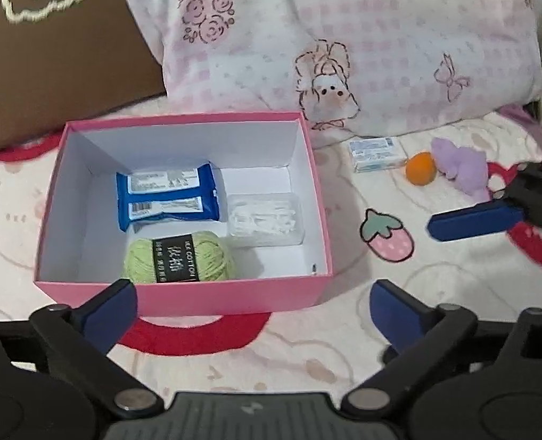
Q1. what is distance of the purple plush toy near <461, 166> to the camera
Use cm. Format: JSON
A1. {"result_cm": 51.9}

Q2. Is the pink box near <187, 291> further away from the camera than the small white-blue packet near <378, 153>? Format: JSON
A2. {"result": false}

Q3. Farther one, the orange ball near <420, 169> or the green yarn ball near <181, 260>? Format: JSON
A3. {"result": "orange ball"}

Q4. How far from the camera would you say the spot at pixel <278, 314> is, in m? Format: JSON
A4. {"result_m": 0.441}

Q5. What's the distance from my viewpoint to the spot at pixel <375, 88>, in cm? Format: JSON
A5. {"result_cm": 52.2}

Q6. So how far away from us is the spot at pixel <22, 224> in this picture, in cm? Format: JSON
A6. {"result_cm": 46.4}

